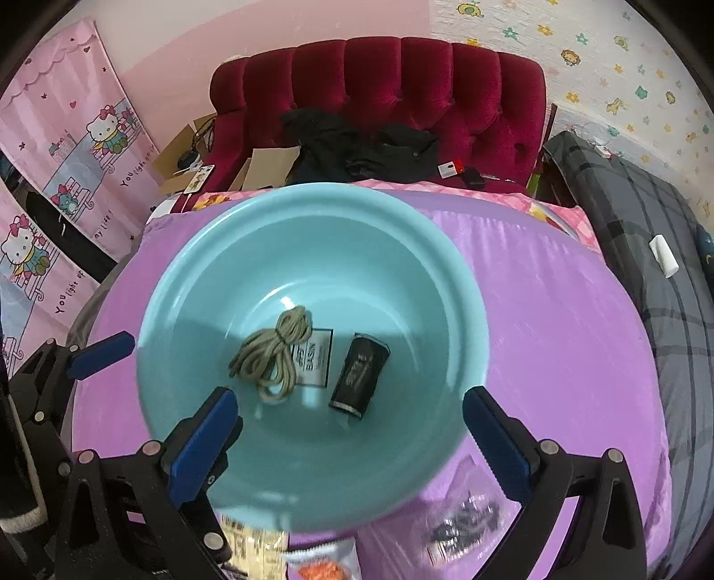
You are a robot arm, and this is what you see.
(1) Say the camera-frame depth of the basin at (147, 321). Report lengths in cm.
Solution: About 19.0 cm from the camera.
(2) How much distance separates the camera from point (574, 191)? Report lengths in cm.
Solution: Close to 70.8 cm.
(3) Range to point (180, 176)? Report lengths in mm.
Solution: Around 840 mm.
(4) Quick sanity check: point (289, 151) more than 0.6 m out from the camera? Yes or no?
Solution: yes
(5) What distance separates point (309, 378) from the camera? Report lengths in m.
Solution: Maybe 0.251 m.
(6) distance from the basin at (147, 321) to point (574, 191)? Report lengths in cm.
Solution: Looks like 123.2 cm.
